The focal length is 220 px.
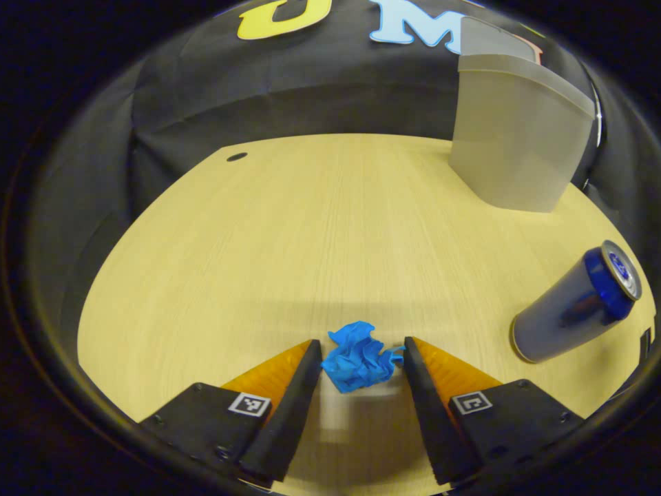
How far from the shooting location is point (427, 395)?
6.6cm

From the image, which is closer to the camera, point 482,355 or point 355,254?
point 482,355

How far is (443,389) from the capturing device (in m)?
0.07

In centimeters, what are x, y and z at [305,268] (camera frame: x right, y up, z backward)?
(-2.3, -2.1, -20.1)

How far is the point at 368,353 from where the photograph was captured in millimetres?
122

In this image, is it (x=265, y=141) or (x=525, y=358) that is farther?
(x=265, y=141)

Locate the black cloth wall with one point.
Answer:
(305,83)

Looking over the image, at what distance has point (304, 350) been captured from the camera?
0.399ft

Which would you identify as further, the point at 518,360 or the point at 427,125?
the point at 427,125

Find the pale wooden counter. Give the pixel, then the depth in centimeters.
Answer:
[305, 226], 24.6 centimeters

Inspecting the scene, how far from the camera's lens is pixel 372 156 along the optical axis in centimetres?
40.9

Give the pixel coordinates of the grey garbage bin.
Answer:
(515, 151)

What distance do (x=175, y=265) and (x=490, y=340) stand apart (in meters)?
0.33

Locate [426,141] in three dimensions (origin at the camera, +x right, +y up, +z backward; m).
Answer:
(0.261, 0.348, -0.514)

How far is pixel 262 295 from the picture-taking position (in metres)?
0.18

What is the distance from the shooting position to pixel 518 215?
0.24 m

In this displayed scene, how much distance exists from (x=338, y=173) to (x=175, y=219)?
289 millimetres

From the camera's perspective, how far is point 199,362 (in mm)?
134

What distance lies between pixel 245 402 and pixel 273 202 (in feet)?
0.91

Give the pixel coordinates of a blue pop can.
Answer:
(576,303)

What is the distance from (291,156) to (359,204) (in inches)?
10.45
